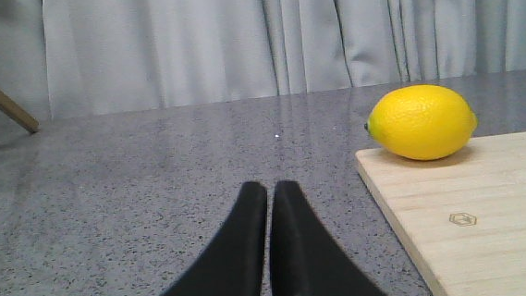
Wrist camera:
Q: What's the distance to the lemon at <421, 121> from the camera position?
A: 368mm
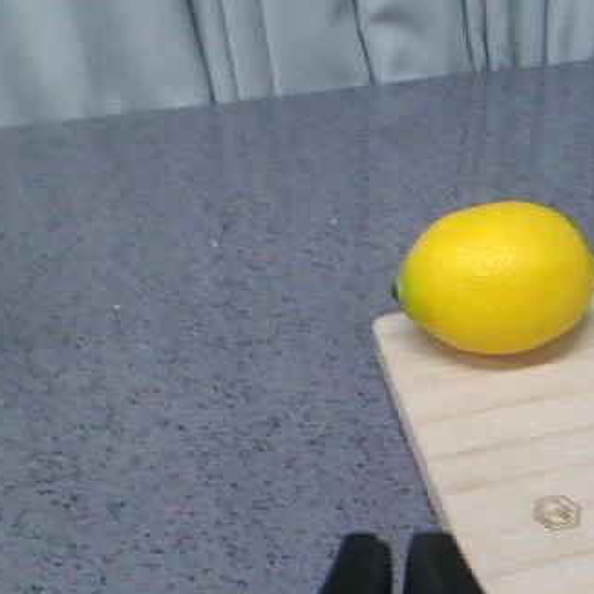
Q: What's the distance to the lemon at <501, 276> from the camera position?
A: 365mm
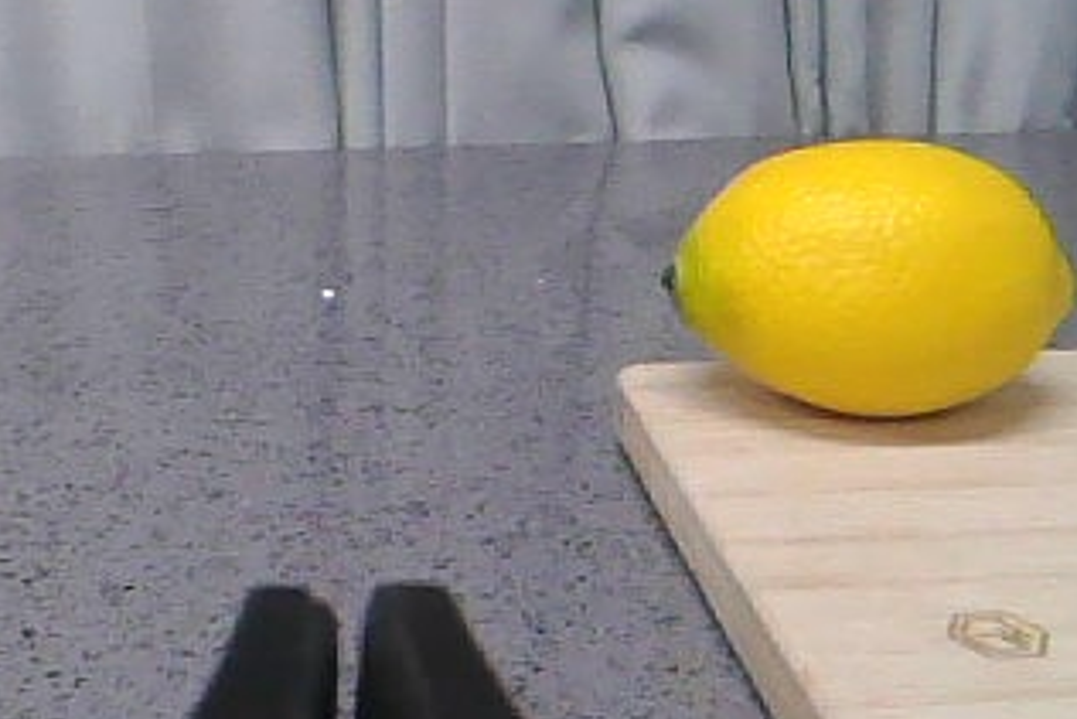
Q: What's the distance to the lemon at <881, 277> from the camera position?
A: 366mm
